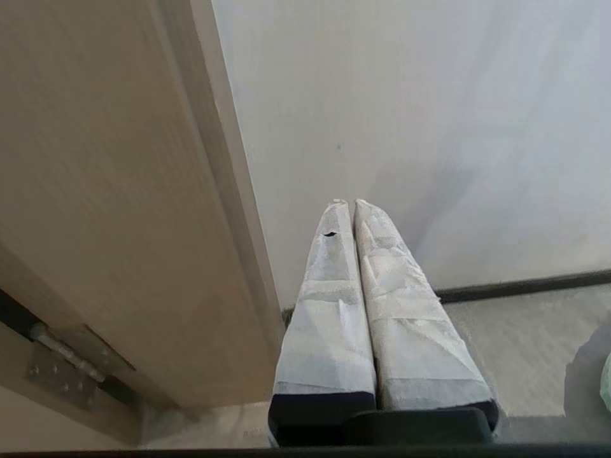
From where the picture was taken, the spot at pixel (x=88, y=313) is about 44 centimetres away.
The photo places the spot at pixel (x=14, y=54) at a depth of 23 centimetres.
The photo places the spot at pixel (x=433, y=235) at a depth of 67 centimetres.
